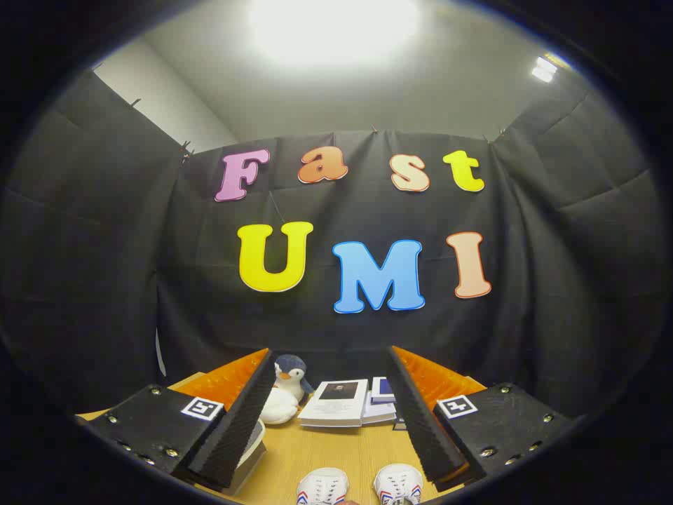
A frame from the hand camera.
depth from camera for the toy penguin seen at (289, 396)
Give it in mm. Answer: 512
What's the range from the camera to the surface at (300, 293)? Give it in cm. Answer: 86.7
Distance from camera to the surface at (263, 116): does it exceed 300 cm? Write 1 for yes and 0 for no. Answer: 0
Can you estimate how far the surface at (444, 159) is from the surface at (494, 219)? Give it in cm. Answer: 42.9
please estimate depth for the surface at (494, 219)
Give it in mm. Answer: 888
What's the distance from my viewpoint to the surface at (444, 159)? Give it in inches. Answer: 39.6
